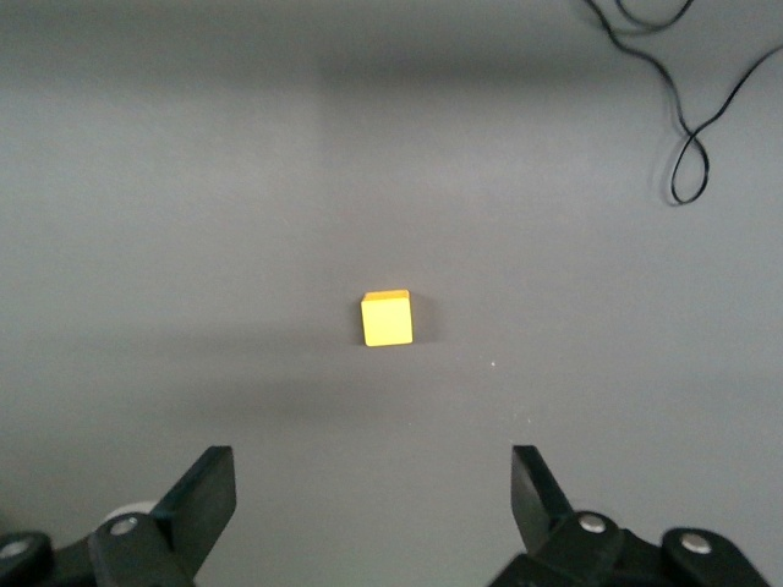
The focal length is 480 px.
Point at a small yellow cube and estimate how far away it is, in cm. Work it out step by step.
Pixel: (387, 321)
Opposite edges: (362, 320), (410, 316)
Span in the image = √((410 − 362)² + (320 − 316)²) = 48 px
Real span ≈ 5.1 cm
Depth = focal length × real span / span in the image = 480 × 5.1 / 48 = 51.0 cm
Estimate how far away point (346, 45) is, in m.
0.502
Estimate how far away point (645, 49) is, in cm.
49.6
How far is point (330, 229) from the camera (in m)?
0.542
